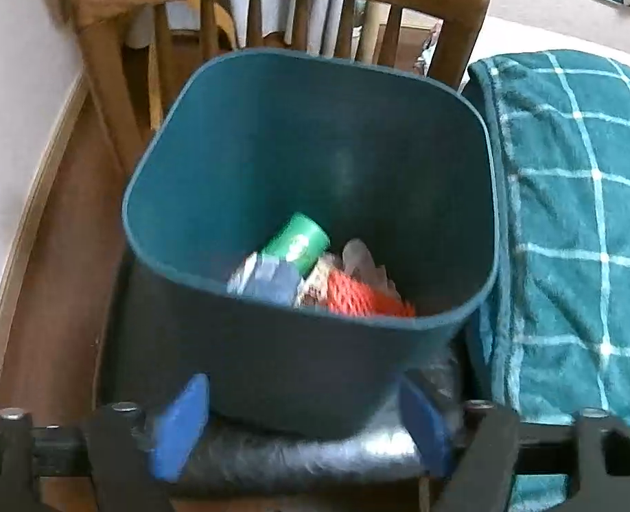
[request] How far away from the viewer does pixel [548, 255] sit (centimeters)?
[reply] about 51.4 cm
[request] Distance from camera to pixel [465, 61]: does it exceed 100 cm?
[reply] no
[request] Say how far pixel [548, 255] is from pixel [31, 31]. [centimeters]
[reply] about 113.2 cm
